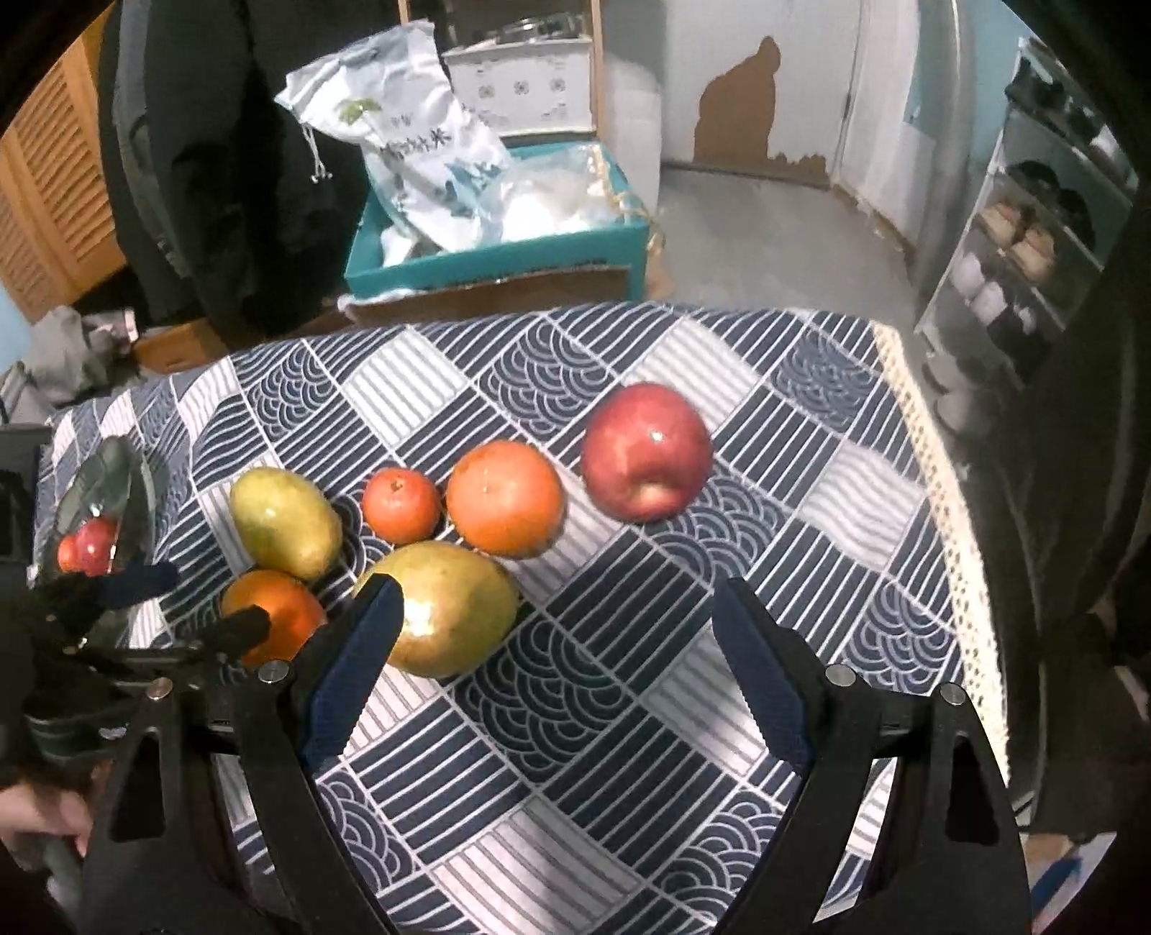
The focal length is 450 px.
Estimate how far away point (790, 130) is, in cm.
106.1
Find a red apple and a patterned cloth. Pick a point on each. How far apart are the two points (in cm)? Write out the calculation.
Red apple: at (645, 462), depth ≈ 20.7 cm
Patterned cloth: at (593, 780), depth ≈ 17.7 cm
Gap in the image plane ≈ 15.7 cm
Depth gap = 20.7 - 17.7 = 3.0 cm
Distance = sqrt(gap in the image plane^2 + depth gap^2) = sqrt(15.7^2 + 3.0^2) = 16.0 cm
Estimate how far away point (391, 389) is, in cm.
30.2
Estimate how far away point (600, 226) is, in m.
0.439
